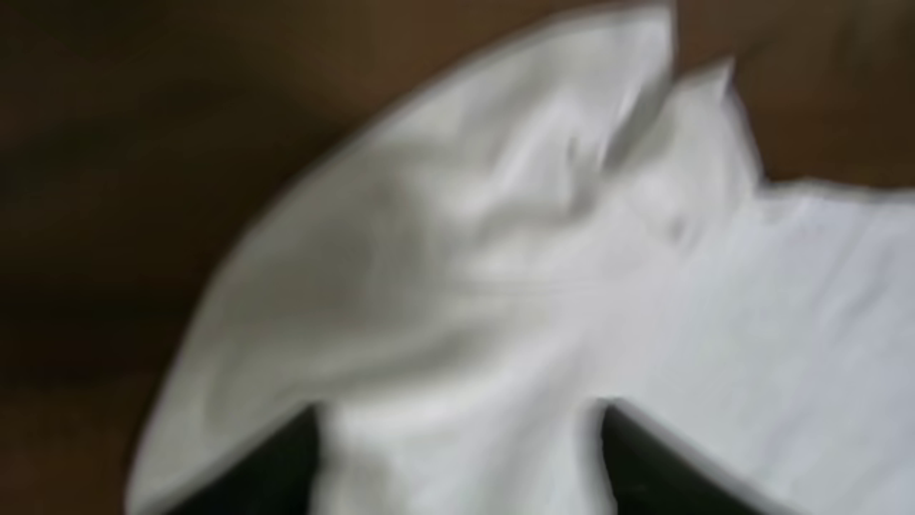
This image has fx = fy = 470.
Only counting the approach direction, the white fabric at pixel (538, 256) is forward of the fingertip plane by 10.2 cm.
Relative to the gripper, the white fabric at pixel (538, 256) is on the right.
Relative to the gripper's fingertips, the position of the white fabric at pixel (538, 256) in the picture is higher.
